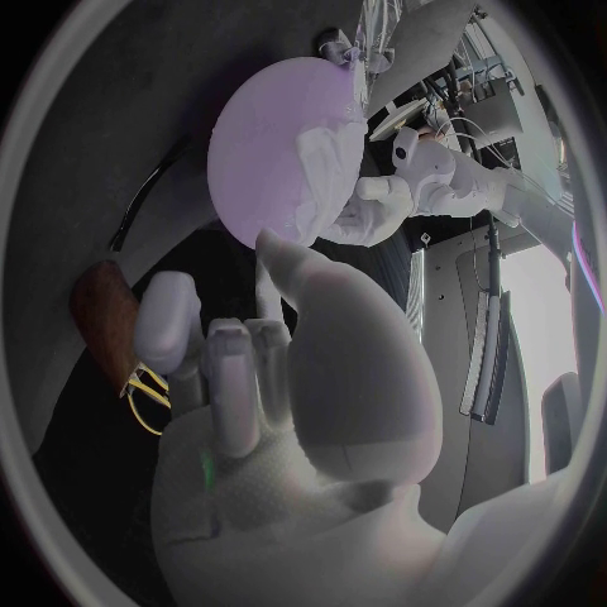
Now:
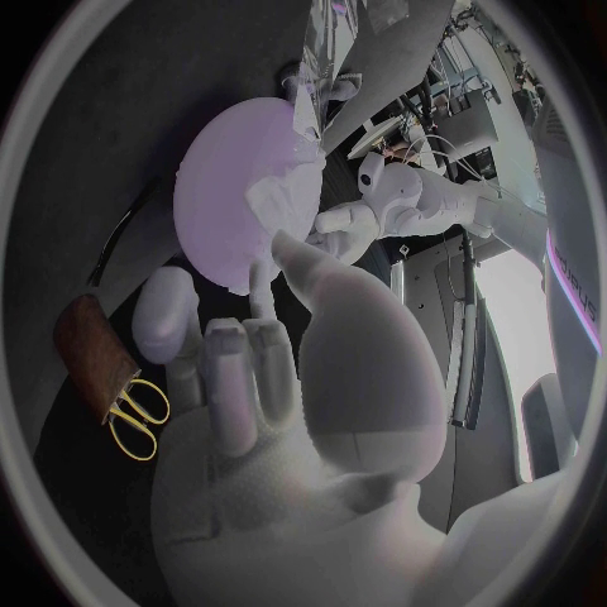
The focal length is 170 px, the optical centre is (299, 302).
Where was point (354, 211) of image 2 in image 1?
[392, 182]
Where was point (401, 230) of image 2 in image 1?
[434, 209]
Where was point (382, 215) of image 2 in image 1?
[416, 191]
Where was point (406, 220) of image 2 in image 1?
[439, 198]
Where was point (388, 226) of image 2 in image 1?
[422, 204]
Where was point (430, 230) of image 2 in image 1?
[461, 212]
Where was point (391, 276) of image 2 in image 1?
[411, 264]
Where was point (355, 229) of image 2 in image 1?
[392, 201]
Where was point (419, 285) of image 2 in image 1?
[439, 275]
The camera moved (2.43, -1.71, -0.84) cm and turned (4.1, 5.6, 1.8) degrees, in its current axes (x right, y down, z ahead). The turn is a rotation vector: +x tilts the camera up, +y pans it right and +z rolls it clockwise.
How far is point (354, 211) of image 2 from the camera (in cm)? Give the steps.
Same point in image 1: (392, 182)
Lens distortion: too large to triangulate
Depth ≈ 21.1 cm
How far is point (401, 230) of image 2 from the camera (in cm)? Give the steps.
Same point in image 1: (434, 209)
Lens distortion: too large to triangulate
Depth ≈ 25.7 cm
